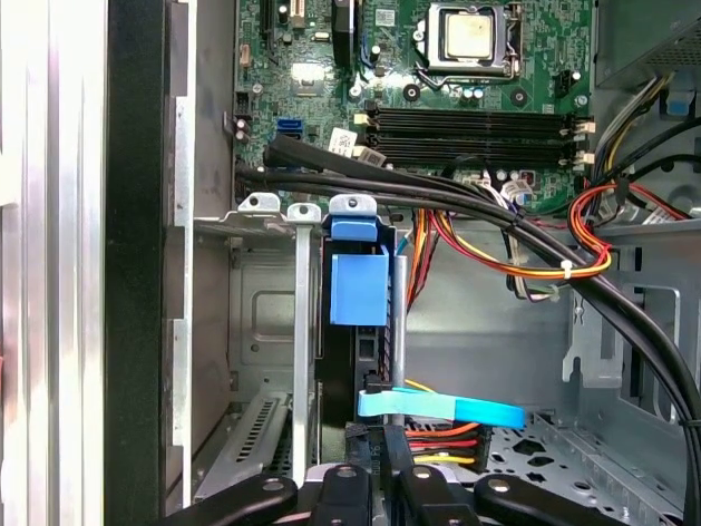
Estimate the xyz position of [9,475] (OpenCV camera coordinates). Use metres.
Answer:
(-0.251, 0.156, 0.318)

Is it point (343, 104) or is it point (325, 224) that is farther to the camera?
point (343, 104)

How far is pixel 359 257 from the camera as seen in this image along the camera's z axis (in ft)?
0.540

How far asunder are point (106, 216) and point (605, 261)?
0.773 ft

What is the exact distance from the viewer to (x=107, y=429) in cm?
14.4

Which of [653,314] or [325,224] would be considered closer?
[325,224]

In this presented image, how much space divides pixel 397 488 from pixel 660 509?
0.165m

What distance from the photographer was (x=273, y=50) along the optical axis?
0.302 meters

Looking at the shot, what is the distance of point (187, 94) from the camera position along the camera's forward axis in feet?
0.498

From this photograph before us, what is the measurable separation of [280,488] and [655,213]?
27.7 centimetres

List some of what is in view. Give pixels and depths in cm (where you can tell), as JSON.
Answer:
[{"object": "metal drive cage", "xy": [265, 330], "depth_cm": 31.7}, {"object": "disk", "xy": [358, 288], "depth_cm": 16.3}, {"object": "light-blue data cable", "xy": [438, 408]}]

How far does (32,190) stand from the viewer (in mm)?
314

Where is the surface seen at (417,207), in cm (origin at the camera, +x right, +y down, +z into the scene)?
(3.6, -3.0, 24.0)

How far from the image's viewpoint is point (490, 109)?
307mm

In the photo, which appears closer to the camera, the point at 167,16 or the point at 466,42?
the point at 167,16

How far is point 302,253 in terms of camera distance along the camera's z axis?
0.167m

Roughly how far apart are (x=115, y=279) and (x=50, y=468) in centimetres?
26.9

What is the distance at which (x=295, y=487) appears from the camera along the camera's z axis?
103 millimetres
